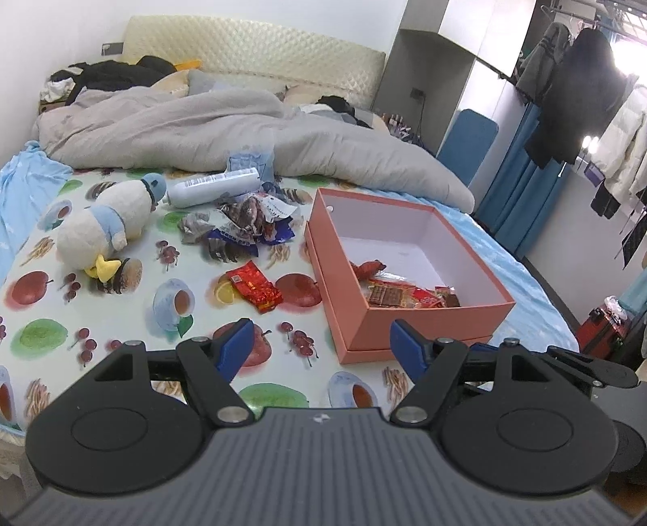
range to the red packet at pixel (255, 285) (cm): 50.0
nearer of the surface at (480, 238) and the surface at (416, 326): surface at (416, 326)
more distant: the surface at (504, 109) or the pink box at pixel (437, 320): surface at (504, 109)
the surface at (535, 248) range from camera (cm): 205.2
